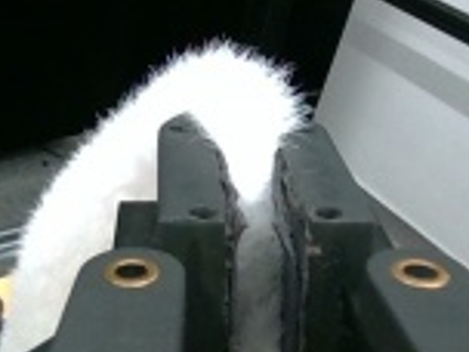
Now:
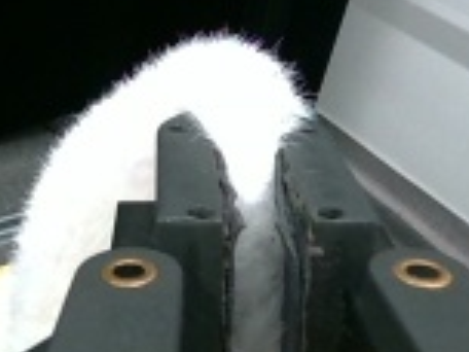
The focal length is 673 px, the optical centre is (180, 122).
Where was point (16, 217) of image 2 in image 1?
[13, 232]
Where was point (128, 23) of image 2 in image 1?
[125, 49]
